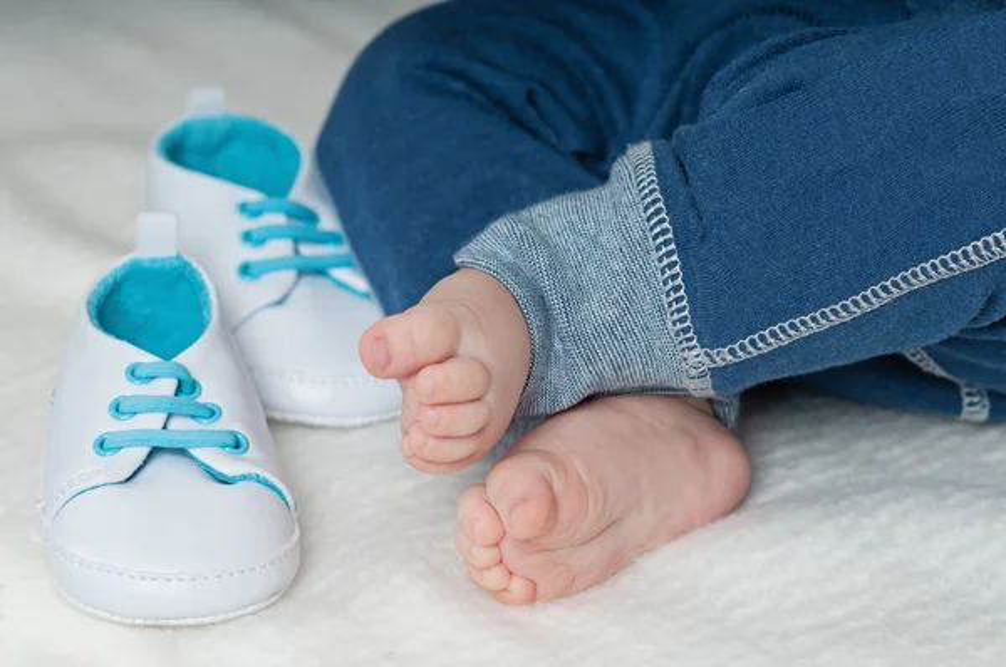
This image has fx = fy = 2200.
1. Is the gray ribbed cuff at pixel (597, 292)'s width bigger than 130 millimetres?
No
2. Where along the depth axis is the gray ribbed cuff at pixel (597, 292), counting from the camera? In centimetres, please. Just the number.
56.0
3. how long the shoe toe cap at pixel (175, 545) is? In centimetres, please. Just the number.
6.1
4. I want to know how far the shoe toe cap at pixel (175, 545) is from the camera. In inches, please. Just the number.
21.3
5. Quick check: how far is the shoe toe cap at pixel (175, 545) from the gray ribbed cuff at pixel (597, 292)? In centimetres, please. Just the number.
12.3
